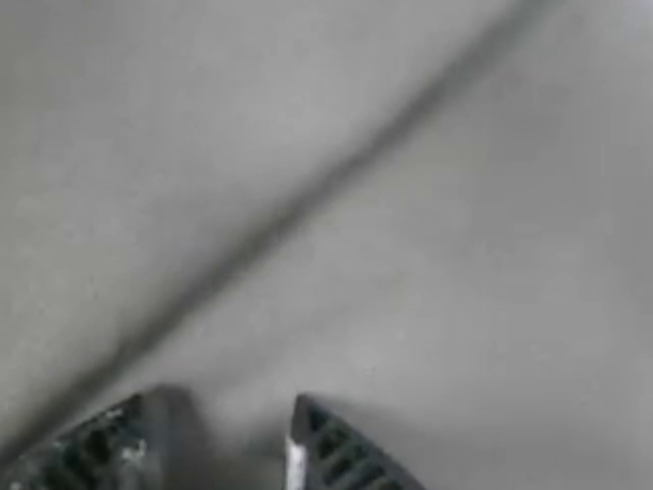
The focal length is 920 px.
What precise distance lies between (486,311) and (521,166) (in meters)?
0.023

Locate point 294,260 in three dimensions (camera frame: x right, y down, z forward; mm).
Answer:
(-5, 2, 139)

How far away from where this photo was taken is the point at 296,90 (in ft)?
0.433

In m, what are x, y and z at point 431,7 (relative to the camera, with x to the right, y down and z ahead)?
(0.015, -0.034, 0.139)

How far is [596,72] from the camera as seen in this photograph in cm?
15.3

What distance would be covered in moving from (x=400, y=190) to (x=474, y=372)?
0.030 m

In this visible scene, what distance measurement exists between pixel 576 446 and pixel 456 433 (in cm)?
2.0

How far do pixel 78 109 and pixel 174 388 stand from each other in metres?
0.043

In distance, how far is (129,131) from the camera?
0.421 ft

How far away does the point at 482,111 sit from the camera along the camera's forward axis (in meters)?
0.149

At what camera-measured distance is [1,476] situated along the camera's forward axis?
11.3 cm

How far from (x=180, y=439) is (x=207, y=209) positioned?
3.5 centimetres

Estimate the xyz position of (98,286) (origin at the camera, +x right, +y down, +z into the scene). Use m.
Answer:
(-0.032, 0.006, 0.127)

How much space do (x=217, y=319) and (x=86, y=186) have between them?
2.8cm

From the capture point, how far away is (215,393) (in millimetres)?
136

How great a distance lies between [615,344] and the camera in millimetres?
153

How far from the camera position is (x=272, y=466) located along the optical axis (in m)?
0.139

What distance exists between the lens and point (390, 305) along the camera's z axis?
0.144m
